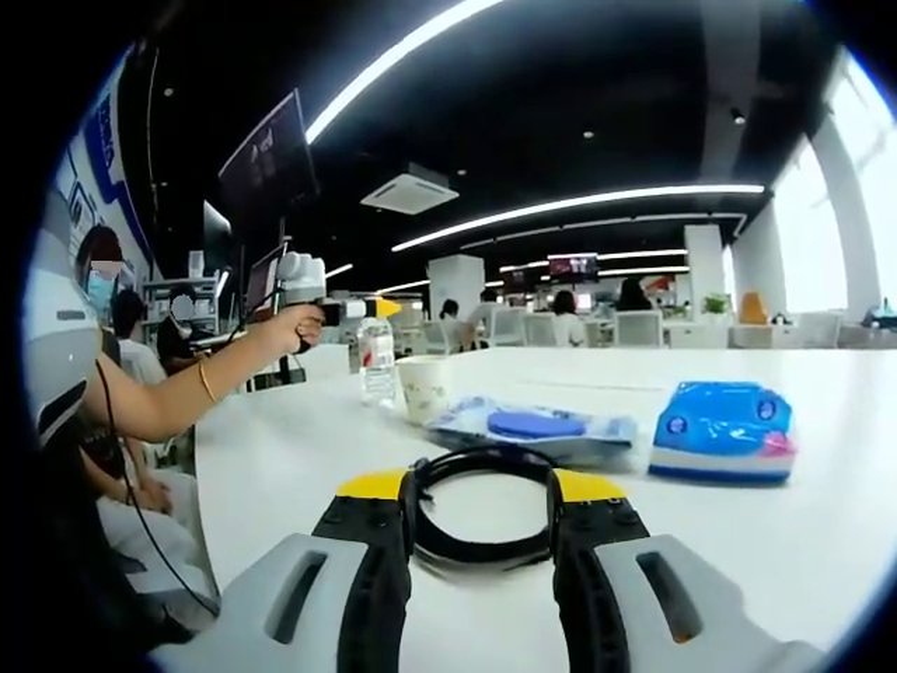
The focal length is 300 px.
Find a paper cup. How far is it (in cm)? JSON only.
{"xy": [425, 375], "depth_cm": 35.9}
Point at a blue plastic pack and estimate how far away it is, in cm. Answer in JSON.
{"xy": [721, 431], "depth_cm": 16.5}
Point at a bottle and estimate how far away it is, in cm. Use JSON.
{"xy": [374, 332], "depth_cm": 45.7}
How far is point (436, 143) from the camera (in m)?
2.721
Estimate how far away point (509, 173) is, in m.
3.430
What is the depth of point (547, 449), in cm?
24.0
